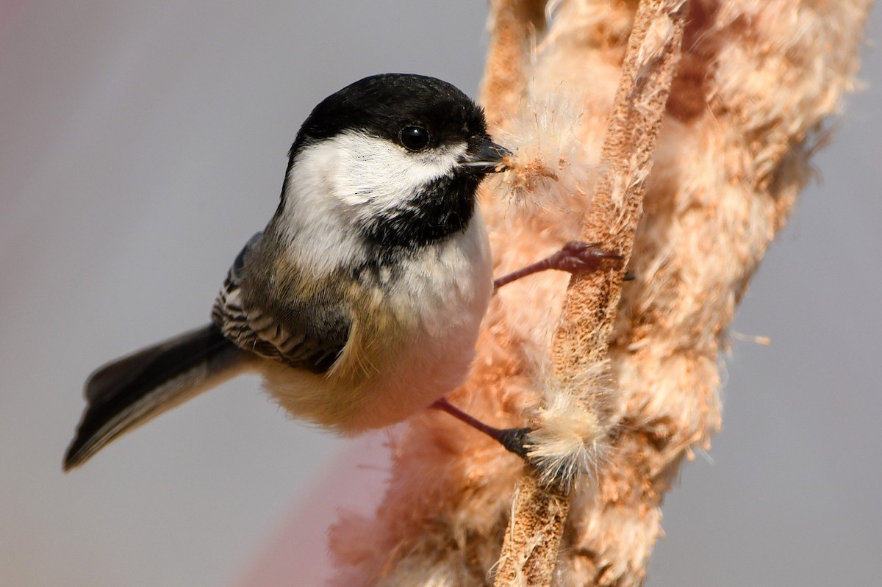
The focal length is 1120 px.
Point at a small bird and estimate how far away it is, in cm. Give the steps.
Pixel: (345, 276)
Edges: (63, 466), (500, 148)
Apparent span = sqrt((500 - 63)^2 + (466 - 148)^2) = 540 px
True span: about 11.2 cm
Depth = focal length * true span / apparent span = 1120 * 11.2 / 540 = 23.2 cm
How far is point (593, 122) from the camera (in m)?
0.22
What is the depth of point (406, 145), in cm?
22.5
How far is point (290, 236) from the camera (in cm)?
24.5
